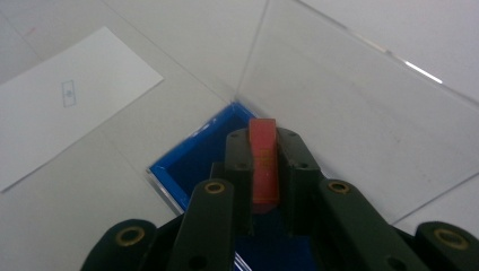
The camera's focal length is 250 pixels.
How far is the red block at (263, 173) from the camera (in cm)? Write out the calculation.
Real span ≈ 4.0 cm
Opposite edges: (262, 118), (265, 211)
Apparent span = √((265 - 262)² + (211 - 118)²) = 93 px
Depth = focal length × real span / apparent span = 250 × 4.0 / 93 = 10.8 cm
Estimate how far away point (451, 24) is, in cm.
26.1
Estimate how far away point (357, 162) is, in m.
0.185
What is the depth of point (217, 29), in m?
0.257
